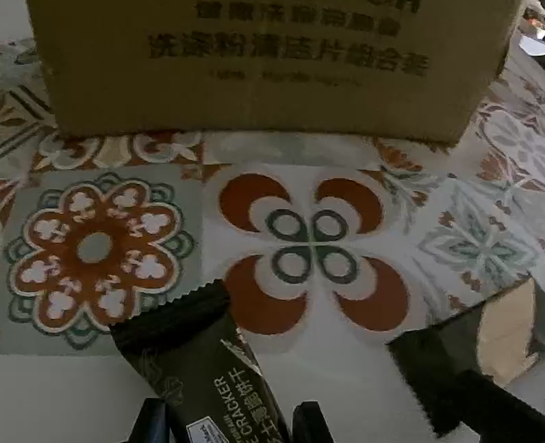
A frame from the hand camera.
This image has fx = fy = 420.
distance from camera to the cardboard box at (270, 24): 172 millimeters
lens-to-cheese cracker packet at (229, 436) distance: 104 millimeters
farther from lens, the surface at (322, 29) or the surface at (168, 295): the surface at (322, 29)
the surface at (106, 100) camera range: 190 millimeters
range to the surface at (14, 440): 108 millimeters
